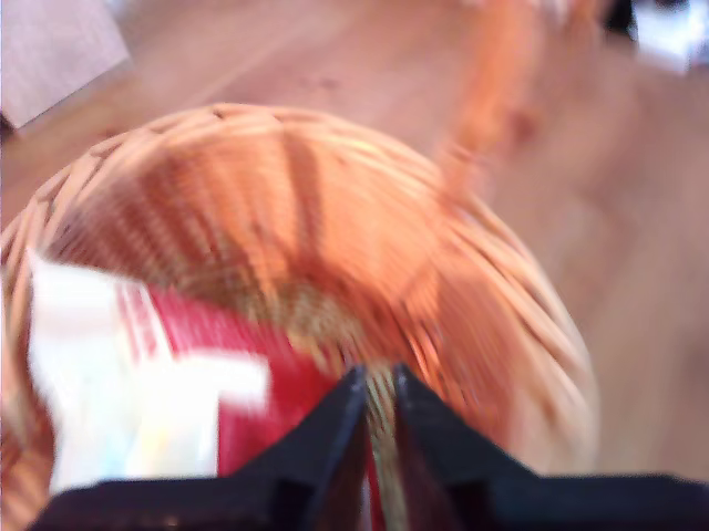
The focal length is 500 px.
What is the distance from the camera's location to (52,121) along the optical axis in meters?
0.396

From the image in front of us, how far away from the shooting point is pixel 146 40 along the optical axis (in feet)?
1.503

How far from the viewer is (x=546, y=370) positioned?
14.5 centimetres

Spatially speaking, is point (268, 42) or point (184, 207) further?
point (268, 42)

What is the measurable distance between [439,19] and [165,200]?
1.149 feet

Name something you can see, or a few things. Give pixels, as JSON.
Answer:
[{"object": "red bag", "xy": [249, 372]}]

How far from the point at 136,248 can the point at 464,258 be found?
150mm

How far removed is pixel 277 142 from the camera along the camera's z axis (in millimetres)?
223

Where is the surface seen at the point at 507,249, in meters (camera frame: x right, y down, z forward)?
(0.050, -0.008, 0.171)

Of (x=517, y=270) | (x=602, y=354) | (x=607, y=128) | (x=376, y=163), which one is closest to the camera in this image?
(x=517, y=270)

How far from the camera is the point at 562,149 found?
0.364 m

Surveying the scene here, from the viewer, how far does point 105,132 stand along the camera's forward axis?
0.387 meters

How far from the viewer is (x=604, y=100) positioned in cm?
39.5

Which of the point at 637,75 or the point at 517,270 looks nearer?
the point at 517,270

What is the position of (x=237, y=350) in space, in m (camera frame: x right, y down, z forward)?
(-0.040, 0.025, 0.160)

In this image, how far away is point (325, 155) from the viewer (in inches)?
8.81

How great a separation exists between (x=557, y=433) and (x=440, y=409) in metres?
0.052

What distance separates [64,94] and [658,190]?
45.1 centimetres
